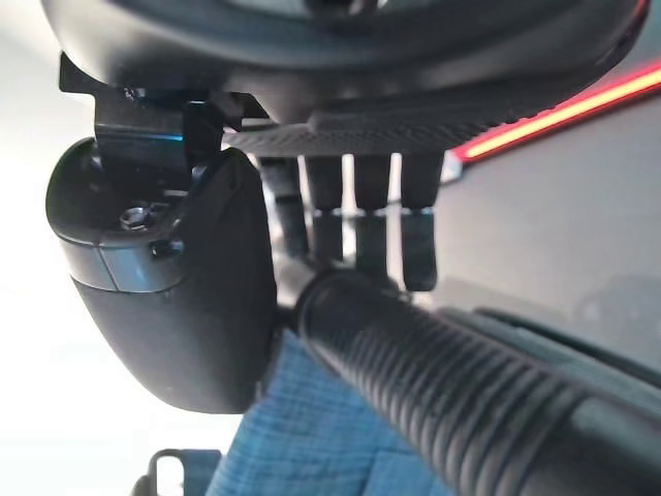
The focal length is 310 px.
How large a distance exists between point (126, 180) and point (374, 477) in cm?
14.6

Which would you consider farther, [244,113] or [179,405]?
[179,405]

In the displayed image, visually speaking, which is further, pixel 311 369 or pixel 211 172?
pixel 311 369

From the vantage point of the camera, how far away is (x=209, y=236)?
0.073 metres

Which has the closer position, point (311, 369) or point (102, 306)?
point (102, 306)

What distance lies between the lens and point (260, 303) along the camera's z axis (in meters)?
0.095

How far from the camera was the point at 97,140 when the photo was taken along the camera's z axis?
0.208ft

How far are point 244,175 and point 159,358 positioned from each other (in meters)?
0.056

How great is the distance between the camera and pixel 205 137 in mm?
70

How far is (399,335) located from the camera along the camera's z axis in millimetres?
69

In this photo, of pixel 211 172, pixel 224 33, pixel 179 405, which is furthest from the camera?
pixel 179 405

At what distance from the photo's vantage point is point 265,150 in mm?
91

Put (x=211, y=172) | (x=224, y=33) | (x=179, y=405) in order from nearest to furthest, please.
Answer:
1. (x=224, y=33)
2. (x=211, y=172)
3. (x=179, y=405)

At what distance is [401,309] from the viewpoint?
0.074m

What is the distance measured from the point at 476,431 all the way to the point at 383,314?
0.098 ft

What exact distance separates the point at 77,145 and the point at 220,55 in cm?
4.6

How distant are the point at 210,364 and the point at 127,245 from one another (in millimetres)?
43

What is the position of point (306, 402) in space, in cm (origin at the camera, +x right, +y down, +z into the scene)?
(-0.8, 5.0, 10.9)

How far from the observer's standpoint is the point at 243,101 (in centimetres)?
7.0

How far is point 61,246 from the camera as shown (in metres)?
0.063

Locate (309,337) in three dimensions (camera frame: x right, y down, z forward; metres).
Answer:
(-0.006, 0.023, 0.089)

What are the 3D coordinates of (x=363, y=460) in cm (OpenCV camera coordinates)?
(1.4, 8.8, 13.6)

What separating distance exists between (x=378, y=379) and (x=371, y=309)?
17mm
